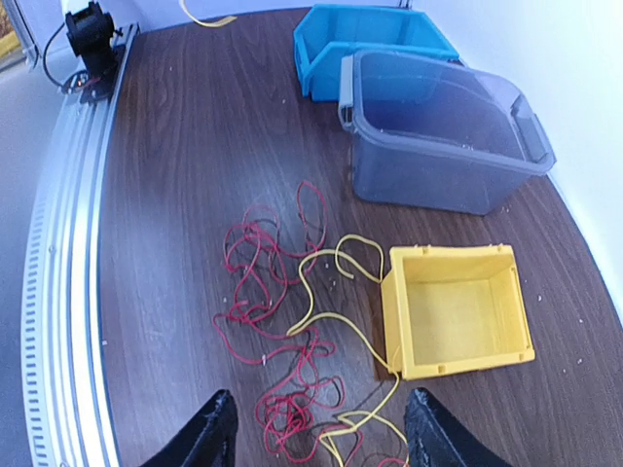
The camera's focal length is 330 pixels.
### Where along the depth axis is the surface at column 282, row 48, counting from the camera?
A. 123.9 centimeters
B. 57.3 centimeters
B

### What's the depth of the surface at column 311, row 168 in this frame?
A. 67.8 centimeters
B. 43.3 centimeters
B

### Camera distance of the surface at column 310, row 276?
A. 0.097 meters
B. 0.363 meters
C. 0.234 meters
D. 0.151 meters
B

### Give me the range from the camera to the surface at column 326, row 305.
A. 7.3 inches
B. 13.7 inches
B

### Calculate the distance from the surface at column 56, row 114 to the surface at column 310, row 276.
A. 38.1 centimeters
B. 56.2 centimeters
B

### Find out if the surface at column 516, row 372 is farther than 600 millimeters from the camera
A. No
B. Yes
A

